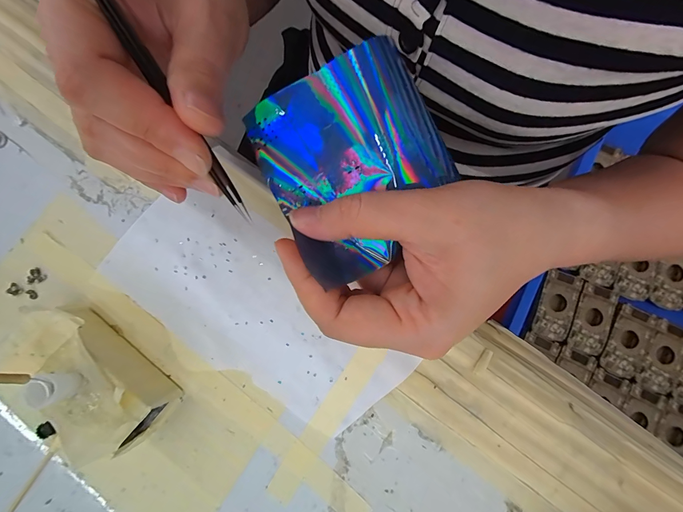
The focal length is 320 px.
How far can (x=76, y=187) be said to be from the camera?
20.5 cm

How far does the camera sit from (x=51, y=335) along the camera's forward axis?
0.160m

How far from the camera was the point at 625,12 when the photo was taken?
0.128 m

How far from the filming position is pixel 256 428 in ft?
0.607

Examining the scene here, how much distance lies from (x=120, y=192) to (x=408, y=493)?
0.248 meters

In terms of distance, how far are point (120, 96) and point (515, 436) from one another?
0.233 metres

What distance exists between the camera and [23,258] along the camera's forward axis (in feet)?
0.653

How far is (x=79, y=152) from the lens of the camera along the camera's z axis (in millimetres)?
207

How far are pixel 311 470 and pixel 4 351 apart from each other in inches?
6.62

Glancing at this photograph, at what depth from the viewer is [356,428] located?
0.606 ft

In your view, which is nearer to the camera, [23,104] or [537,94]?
[537,94]

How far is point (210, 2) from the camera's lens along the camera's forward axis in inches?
4.95

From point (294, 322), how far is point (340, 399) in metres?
0.051

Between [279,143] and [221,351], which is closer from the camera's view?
[279,143]

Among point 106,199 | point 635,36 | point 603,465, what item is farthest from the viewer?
point 106,199

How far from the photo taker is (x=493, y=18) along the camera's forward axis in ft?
0.501

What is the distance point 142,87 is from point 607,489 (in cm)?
28.3

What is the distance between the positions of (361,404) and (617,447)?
143 mm

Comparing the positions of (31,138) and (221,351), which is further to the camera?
(31,138)

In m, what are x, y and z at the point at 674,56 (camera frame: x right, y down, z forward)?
(0.133, -0.080, 0.130)

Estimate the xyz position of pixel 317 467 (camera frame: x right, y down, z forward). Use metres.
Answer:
(-0.014, 0.120, 0.183)

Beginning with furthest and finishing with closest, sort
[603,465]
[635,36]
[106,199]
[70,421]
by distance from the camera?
[106,199] > [603,465] > [70,421] > [635,36]

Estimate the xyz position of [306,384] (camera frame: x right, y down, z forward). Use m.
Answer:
(-0.020, 0.074, 0.188)
